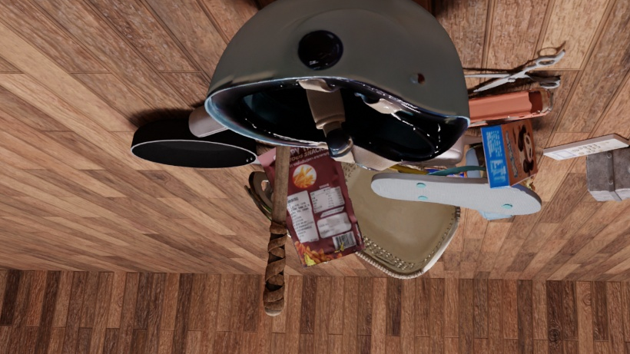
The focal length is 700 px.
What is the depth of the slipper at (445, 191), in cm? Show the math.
Edge pixels: (371, 181), (541, 202)
Real size across the view ≈ 26.9 cm
Apparent size = √((541 − 371)² + (202 − 181)²) = 171 px
Distance from the camera = focal length × real size ÷ apparent size = 700 × 26.9 ÷ 171 = 110.1 cm
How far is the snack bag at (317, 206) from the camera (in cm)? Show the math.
Edge pixels: (295, 148), (336, 258)
Real size across the view ≈ 19.3 cm
Apparent size = √((336 − 295)² + (258 − 148)²) = 117 px
Distance from the camera = focal length × real size ÷ apparent size = 700 × 19.3 ÷ 117 = 115.5 cm
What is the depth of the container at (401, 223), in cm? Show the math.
Edge pixels: (342, 167), (460, 218)
Real size across the view ≈ 22.3 cm
Apparent size = √((460 − 342)² + (218 − 167)²) = 129 px
Distance from the camera = focal length × real size ÷ apparent size = 700 × 22.3 ÷ 129 = 121.0 cm
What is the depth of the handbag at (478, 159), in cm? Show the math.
Edge pixels: (470, 145), (532, 189)
Real size across the view ≈ 13.4 cm
Apparent size = √((532 − 470)² + (189 − 145)²) = 76 px
Distance from the camera = focal length × real size ÷ apparent size = 700 × 13.4 ÷ 76 = 123.4 cm
